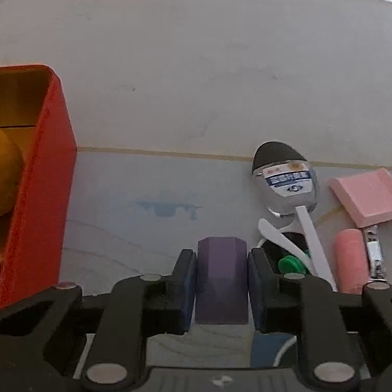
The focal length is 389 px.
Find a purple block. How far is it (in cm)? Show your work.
Location: (221, 280)
Edge pixels: (222, 236), (222, 324)
Size in the image = 324 - 236 = 88 px
Real size: about 3.0 cm
Distance from the camera = focal length * real size / size in the image = 389 * 3.0 / 88 = 13.3 cm
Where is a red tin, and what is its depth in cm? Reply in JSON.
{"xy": [39, 215], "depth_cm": 17.0}
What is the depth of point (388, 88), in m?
0.327
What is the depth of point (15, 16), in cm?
36.0
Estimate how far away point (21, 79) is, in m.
0.213
